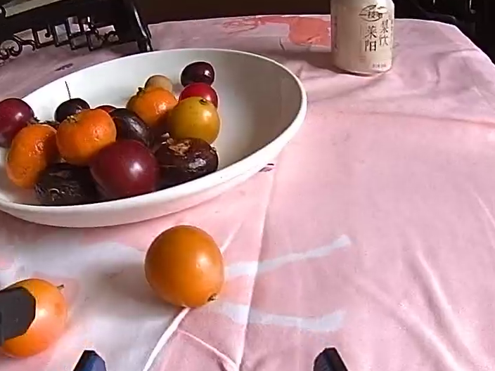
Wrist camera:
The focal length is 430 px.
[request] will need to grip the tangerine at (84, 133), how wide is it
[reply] The tangerine at (84, 133): about 1.5 inches.
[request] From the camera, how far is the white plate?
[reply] Around 12.9 inches.
